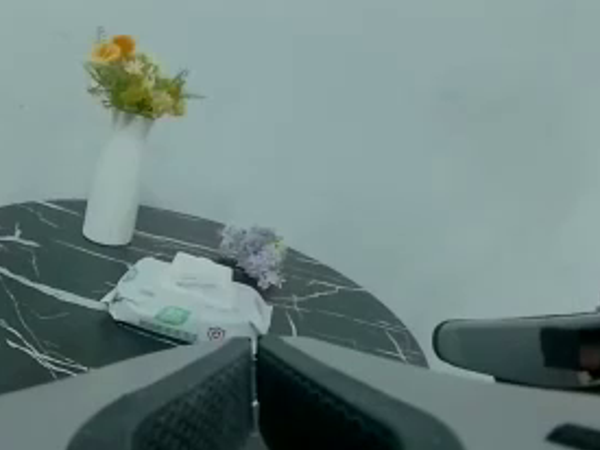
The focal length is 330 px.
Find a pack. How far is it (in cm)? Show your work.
Location: (184, 298)
Endpoints: (120, 279), (269, 322)
Apparent size = √((269 − 120)² + (322 − 279)²) = 155 px
True size ≈ 19.0 cm
Depth = focal length × true size / apparent size = 330 × 19.0 / 155 = 40.5 cm
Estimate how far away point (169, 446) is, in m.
0.062
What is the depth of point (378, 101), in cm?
79.2
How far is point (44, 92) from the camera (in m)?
0.633
